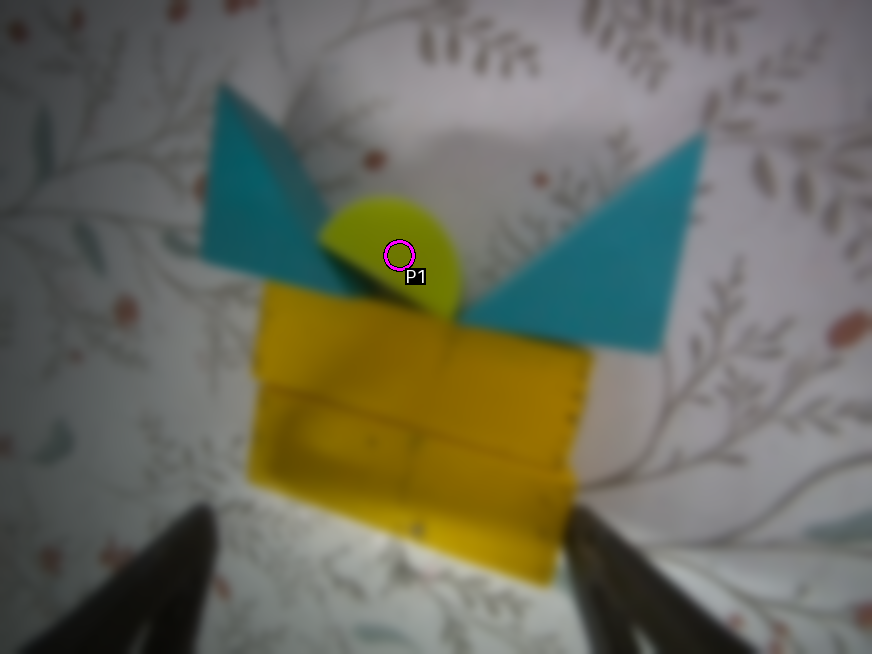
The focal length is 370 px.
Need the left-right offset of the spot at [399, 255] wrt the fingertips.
1 mm right
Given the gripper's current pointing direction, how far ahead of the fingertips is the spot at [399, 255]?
18 mm
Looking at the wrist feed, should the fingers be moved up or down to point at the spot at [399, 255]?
up
